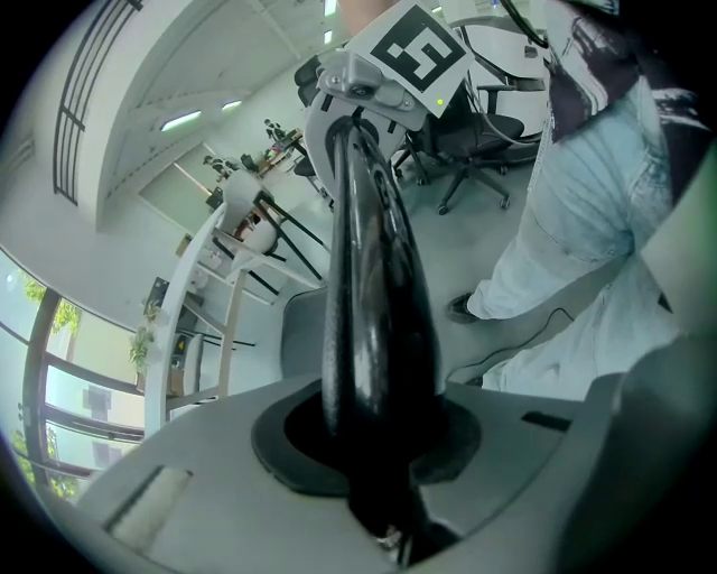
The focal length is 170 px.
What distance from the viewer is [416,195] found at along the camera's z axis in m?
1.167

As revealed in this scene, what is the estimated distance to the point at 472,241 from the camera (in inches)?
33.84

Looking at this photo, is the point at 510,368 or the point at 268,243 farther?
the point at 268,243

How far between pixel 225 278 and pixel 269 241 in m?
0.434

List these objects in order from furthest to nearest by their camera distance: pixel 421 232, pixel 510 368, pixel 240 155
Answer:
pixel 240 155 > pixel 421 232 > pixel 510 368

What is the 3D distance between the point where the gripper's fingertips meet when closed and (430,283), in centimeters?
85.6

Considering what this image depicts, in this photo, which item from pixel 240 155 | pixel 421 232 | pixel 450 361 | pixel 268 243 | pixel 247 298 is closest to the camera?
pixel 450 361

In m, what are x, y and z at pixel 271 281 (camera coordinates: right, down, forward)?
(-0.854, -0.023, 1.507)

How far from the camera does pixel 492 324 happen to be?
676 mm

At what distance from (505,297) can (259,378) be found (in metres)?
1.612

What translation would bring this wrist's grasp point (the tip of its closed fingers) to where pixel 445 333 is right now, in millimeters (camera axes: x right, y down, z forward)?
(402, 187, 647)

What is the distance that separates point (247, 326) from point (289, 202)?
1930mm

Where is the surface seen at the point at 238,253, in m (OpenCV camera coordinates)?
(-0.841, -0.208, 1.000)

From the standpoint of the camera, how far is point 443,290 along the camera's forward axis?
83.5 centimetres

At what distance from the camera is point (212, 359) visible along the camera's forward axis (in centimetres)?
155.5

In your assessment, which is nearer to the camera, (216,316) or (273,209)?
(273,209)

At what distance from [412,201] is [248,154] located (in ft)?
22.745

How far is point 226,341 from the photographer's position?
68.6 centimetres

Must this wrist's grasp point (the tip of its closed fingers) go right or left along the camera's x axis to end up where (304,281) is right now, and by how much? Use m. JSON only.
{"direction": "left", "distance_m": 0.383}

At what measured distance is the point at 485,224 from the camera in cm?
85.7

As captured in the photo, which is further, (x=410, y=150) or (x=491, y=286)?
(x=410, y=150)

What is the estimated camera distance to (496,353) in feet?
2.035

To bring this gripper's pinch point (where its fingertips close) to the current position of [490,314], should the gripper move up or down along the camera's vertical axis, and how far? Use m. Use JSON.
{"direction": "down", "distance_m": 0.066}

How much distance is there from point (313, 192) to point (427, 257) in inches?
77.16

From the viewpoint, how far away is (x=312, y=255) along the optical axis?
1444mm

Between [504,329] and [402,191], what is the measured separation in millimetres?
1189

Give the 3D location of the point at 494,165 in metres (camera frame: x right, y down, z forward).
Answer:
(1.048, -0.935, 0.953)
